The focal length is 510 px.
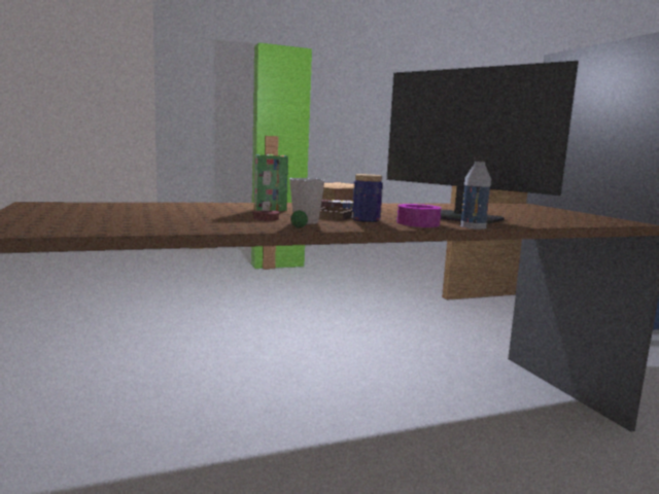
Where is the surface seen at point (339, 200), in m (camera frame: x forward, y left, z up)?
(1.575, -0.030, 0.145)

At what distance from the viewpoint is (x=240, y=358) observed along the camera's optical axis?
214.1 centimetres

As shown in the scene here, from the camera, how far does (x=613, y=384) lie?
176.1cm

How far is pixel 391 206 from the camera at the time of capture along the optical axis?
1.78 meters

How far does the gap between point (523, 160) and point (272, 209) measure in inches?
28.51

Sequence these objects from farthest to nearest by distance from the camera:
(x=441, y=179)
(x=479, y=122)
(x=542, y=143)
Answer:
(x=441, y=179)
(x=479, y=122)
(x=542, y=143)

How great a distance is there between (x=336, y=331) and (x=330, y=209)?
3.766 feet

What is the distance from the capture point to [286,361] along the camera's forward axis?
2132 millimetres

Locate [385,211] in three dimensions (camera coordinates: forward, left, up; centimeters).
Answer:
(162.9, -17.9, 11.3)

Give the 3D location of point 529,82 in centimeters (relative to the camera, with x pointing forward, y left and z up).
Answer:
(137.4, -53.9, 44.2)

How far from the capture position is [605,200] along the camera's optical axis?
1.77 meters

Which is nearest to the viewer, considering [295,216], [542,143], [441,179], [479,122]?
[295,216]

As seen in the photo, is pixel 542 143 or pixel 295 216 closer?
pixel 295 216

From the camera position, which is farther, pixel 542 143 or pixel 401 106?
pixel 401 106

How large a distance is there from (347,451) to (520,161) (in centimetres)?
97.8

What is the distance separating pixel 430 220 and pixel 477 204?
0.13 metres

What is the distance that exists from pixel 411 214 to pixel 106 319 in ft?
6.02

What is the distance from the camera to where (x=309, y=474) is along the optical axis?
1406 mm

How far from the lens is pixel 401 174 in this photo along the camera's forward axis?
5.470 ft

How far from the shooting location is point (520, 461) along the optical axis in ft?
4.96

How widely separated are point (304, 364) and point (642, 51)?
1.64 m

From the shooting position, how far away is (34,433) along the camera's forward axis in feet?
5.05

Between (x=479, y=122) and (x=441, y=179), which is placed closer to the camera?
(x=479, y=122)
